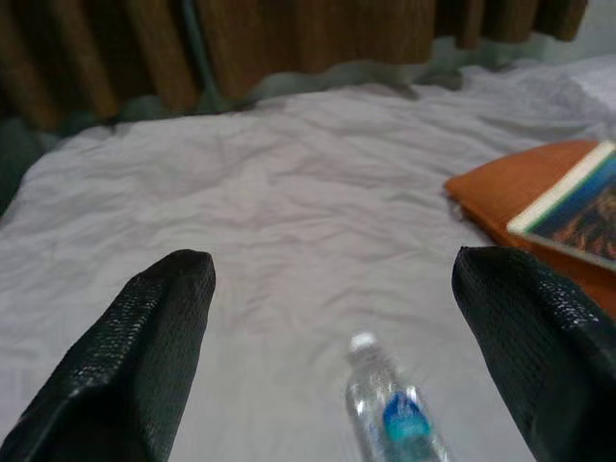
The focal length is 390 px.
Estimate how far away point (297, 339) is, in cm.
43.1
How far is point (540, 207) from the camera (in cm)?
41.7
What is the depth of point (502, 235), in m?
0.478
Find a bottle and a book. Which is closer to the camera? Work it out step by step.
Bottle: at (395, 430), depth ≈ 31.5 cm
Book: at (572, 217), depth ≈ 39.4 cm
Compare the depths: 31.5 < 39.4
Answer: bottle
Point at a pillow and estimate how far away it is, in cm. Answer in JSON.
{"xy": [493, 192], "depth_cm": 51.7}
